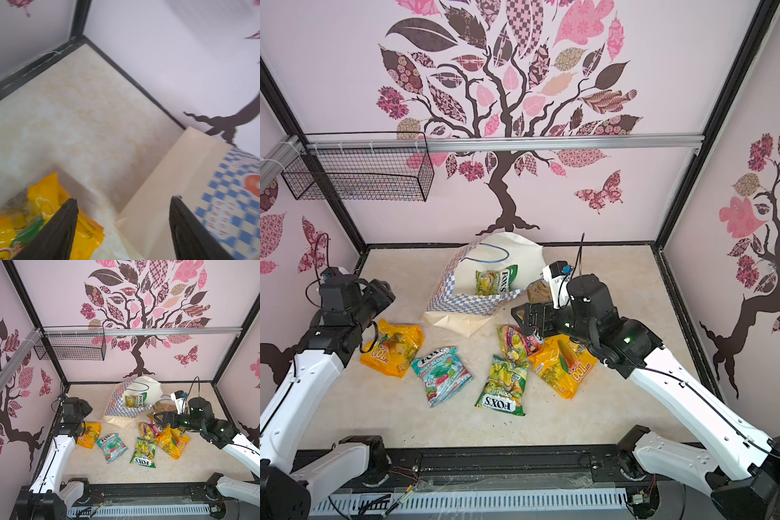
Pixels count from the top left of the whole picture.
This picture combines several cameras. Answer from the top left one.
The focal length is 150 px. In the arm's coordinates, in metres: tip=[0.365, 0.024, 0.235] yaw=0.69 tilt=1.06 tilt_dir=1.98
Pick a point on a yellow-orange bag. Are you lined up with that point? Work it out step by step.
Yellow-orange bag: pixel (6, 232)
Where the gripper would land if lowered straight down: (66, 212)
Gap right in the image ≈ -0.078 m
Gap up in the image ≈ -0.020 m
Image right, in the arm's axes = (cos(yaw), sin(yaw)) = (cos(0.69), sin(0.69)) = (0.771, 0.637)
Image up, in the arm's axes = (-sin(yaw), cos(yaw)) = (-0.637, 0.771)
Move = gap right × image right + gap up × image up = -0.078 × (0.771, 0.637) + (-0.020) × (-0.637, 0.771) = (-0.047, -0.065) m
Target = tip + move = (0.365, 0.024) + (-0.047, -0.065) = (0.318, -0.041) m
Distance to move = √((-0.047)² + (-0.065)²) = 0.080 m
Lined up (within 0.02 m)? 0.080 ≥ 0.02, so no
